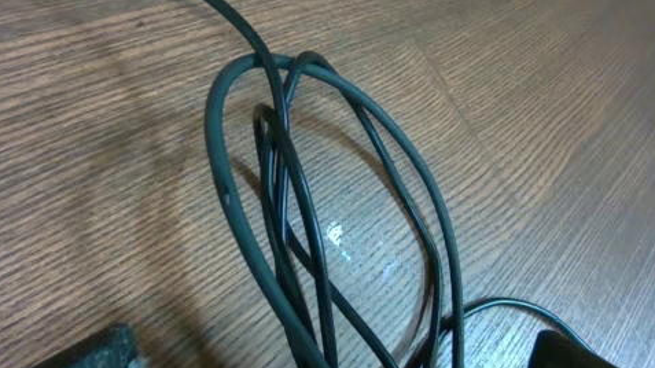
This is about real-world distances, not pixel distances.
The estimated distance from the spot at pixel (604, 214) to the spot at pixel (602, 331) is 7 centimeters.
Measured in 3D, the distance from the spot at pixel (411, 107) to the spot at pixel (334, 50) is 4 centimeters.
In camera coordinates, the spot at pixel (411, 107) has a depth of 20 centimeters.
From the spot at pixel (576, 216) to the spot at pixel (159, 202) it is 21 centimeters.
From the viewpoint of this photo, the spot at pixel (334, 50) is 19 centimeters away.
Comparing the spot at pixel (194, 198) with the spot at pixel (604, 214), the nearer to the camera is the spot at pixel (194, 198).
